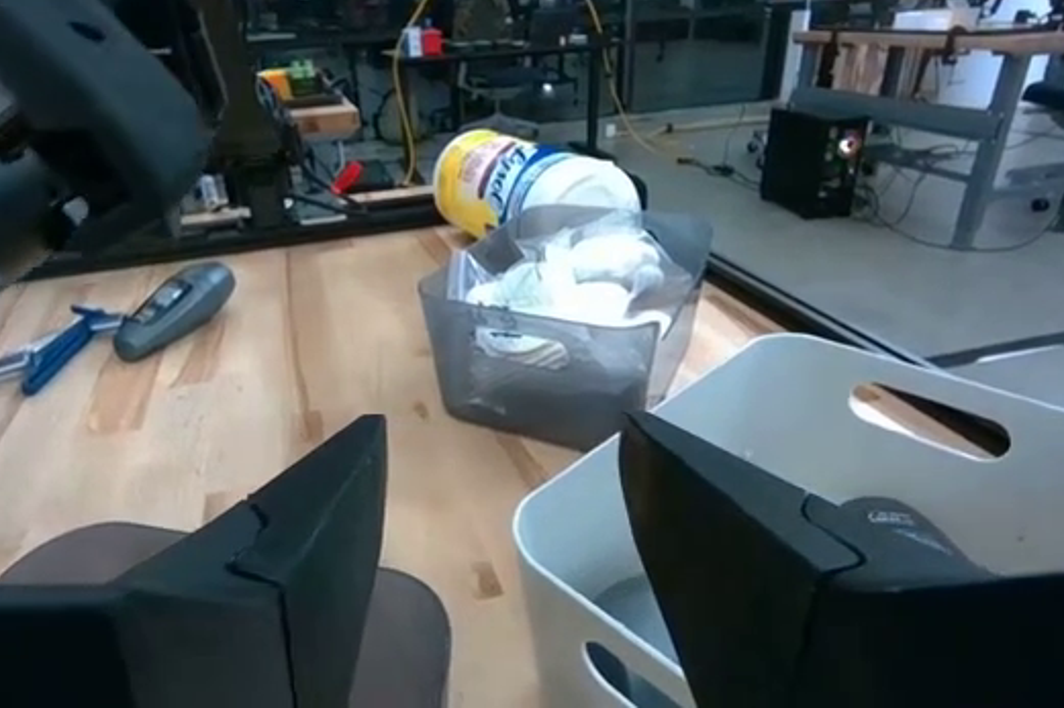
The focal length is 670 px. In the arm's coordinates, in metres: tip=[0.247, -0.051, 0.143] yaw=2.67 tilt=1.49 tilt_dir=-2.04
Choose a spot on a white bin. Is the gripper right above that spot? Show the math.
White bin: at (1018, 507)
Going straight down, the gripper lands: below the picture
Offset right in the picture ≈ 0.199 m
Offset up in the picture ≈ 0.112 m
Picture right, in the arm's axes = (cos(yaw), sin(yaw)) = (cos(2.67), sin(2.67)) = (-0.891, 0.454)
Picture up, in the arm's axes = (-sin(yaw), cos(yaw)) = (-0.454, -0.891)
Move = offset right × picture right + offset up × picture up = 0.199 × (-0.891, 0.454) + 0.112 × (-0.454, -0.891) = (-0.228, -0.009) m
Target = tip + move = (0.247, -0.051) + (-0.228, -0.009) = (0.019, -0.060) m
Length of the move = √((-0.228)² + (-0.009)²) = 0.228 m
Lined up (within 0.02 m)? 0.228 ≥ 0.02, so no
